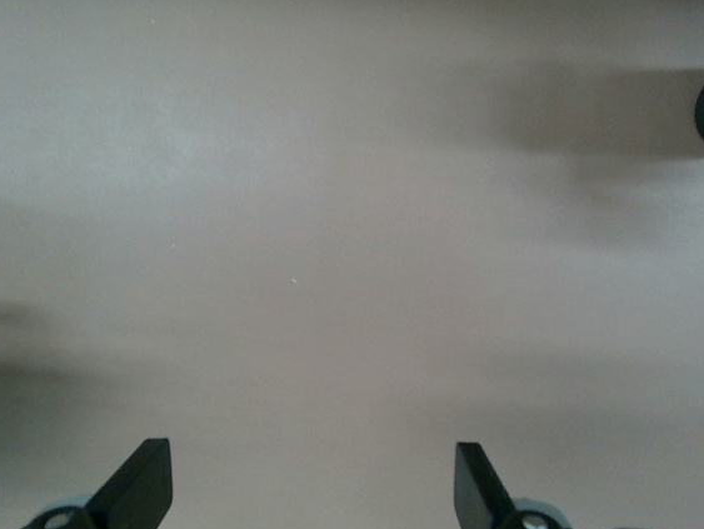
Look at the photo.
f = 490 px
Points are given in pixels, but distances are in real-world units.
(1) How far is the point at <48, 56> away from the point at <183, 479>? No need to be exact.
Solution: 526 millimetres
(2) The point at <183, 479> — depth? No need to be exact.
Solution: 590 millimetres
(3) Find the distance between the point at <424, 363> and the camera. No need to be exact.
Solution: 569 millimetres
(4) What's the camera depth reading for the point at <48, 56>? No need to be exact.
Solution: 556 millimetres
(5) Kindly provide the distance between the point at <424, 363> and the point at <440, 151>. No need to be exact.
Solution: 245 millimetres
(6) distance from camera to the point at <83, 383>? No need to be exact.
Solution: 585 millimetres
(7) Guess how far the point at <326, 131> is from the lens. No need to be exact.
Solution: 553 millimetres
